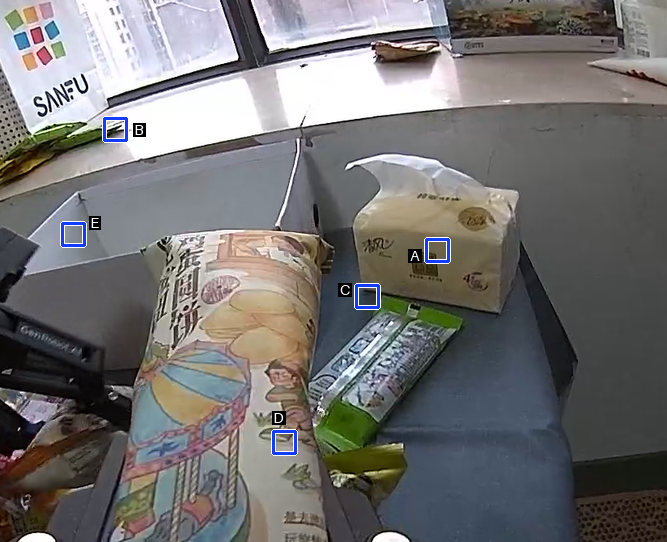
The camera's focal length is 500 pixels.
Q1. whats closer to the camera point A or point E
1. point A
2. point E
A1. 1

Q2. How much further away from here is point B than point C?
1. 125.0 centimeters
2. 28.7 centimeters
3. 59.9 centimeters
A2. 2

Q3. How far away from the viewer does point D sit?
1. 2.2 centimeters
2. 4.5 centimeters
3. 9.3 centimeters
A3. 3

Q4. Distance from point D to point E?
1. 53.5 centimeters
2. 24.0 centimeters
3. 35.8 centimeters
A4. 1

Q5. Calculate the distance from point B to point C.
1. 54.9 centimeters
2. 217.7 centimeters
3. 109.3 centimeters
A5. 1

